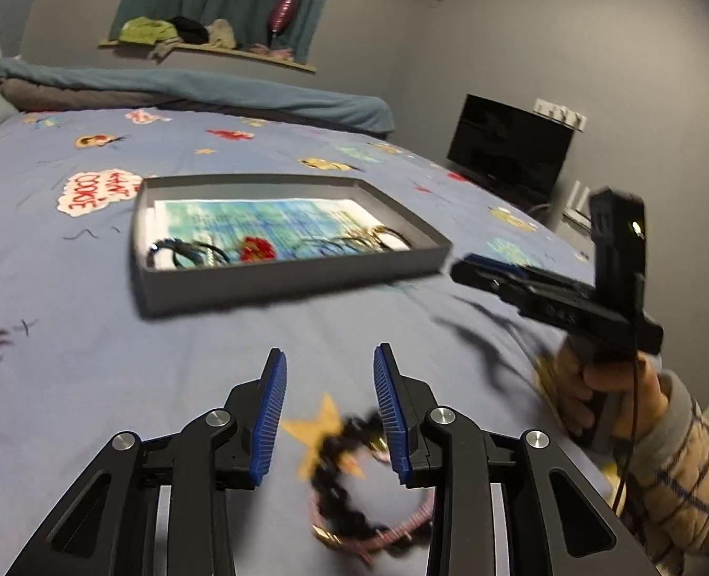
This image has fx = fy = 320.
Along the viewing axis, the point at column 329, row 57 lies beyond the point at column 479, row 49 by 411 mm.
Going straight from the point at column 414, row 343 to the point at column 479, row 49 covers 2272 mm.
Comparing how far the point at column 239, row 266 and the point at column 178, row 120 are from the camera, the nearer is the point at column 239, row 266.
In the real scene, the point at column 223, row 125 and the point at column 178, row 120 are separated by 138 mm, point to point.
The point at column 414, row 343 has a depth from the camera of 230 mm.
